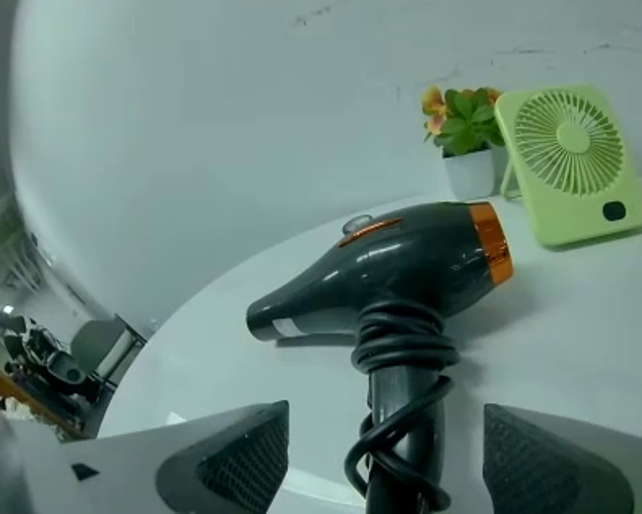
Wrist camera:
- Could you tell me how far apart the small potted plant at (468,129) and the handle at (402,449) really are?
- The distance is about 30.2 centimeters.
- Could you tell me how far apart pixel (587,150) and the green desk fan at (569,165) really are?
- The distance is about 2.8 centimeters.
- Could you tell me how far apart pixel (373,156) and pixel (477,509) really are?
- The distance is about 42.0 centimeters.
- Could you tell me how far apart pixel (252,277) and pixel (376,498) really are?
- The distance is about 39.3 centimeters.
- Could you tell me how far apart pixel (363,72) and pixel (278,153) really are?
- The distance is about 19.8 centimeters.
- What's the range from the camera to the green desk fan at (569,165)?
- 14.9 centimeters or so.
